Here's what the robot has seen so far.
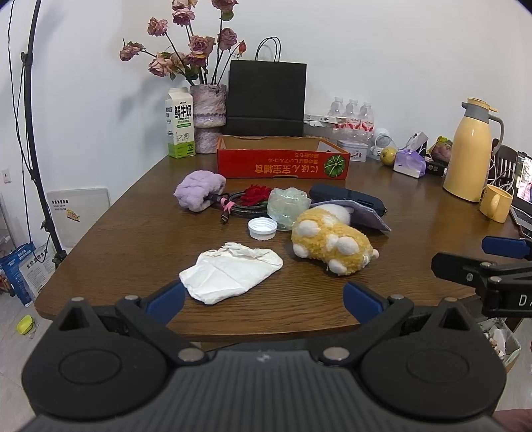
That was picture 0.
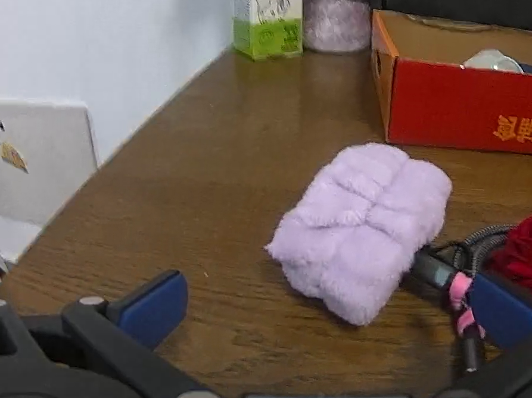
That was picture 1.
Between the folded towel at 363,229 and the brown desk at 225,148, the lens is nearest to the folded towel.
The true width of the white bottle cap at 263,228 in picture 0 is 41 mm.
